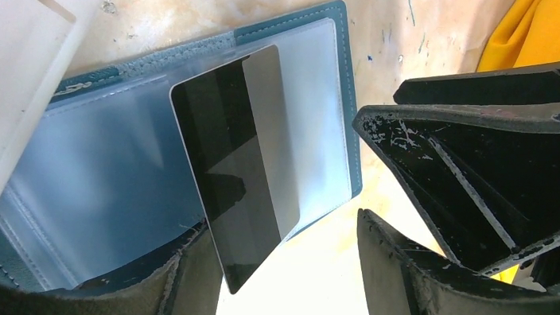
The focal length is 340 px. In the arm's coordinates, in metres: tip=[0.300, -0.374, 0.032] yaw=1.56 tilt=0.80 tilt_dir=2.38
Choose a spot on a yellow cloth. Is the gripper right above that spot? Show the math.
Yellow cloth: at (559, 25)
Where the gripper would land: (275, 208)
Gap right in the image ≈ 0.187 m
Gap up in the image ≈ 0.086 m
Image right, in the arm's axes = (cos(yaw), sin(yaw)) = (cos(1.56), sin(1.56)) = (0.011, 1.000)
Image up, in the arm's axes = (-sin(yaw), cos(yaw)) = (-1.000, 0.011)
Move = gap right * image right + gap up * image up = 0.187 * (0.011, 1.000) + 0.086 * (-1.000, 0.011) = (-0.084, 0.188) m
Goal = tip + move = (0.300, -0.374) + (-0.084, 0.188) = (0.216, -0.186) m
Distance to move = sqrt((-0.084)^2 + 0.188^2) = 0.206 m
Lined up (within 0.02 m)? 0.206 >= 0.02, so no
